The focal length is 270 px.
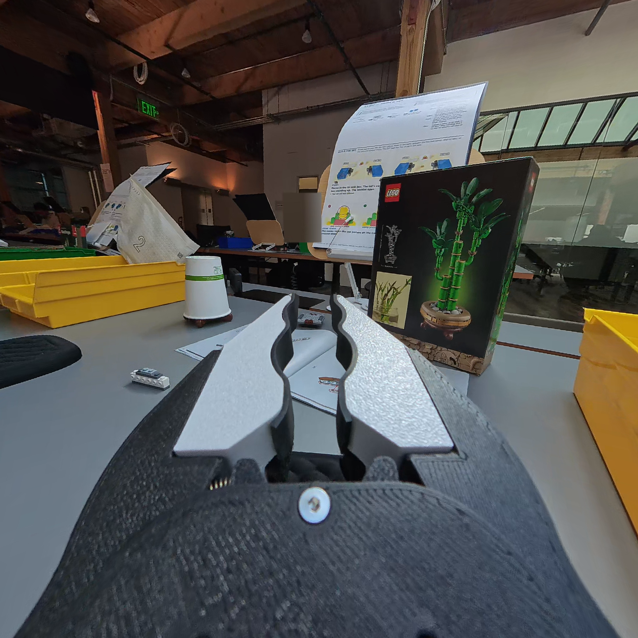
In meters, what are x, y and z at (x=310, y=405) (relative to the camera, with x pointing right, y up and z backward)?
(-0.010, -0.093, -0.289)

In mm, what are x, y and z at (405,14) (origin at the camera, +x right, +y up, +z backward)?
(741, 2608, -2290)

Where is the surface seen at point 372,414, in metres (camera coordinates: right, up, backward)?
(0.014, -0.026, -0.072)

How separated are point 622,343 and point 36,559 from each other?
426 mm

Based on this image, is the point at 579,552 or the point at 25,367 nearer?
the point at 579,552

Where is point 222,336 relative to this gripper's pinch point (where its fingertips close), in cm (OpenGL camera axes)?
(-16.6, -4.3, -31.2)

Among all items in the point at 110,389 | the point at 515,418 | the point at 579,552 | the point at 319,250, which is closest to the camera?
the point at 579,552

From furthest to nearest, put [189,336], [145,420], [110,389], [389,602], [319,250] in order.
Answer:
[319,250], [189,336], [110,389], [145,420], [389,602]

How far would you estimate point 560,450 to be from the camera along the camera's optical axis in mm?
238

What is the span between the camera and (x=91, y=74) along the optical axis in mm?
3919

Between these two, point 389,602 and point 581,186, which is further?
point 581,186

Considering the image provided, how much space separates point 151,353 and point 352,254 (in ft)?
1.331

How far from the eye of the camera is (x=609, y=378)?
0.235 meters

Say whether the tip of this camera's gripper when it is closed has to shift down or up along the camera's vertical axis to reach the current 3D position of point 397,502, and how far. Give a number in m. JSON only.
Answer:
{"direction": "down", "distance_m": 0.048}

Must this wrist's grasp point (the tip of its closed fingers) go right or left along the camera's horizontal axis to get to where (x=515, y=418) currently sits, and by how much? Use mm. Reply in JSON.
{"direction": "right", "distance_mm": 206}

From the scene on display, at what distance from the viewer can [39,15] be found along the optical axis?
341.3cm

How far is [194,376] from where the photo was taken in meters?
0.084

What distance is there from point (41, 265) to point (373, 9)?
4.509 m

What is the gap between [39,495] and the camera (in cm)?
18.3

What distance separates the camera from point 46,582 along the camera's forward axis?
139mm

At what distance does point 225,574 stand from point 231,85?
620.6 cm

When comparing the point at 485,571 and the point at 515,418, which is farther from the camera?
the point at 515,418

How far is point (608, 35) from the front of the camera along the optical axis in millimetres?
2650

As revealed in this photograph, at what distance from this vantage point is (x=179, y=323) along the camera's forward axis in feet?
1.706

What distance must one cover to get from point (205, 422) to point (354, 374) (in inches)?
1.75

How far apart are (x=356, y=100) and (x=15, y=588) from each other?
5.272m

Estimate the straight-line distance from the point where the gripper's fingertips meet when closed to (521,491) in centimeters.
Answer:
11.8
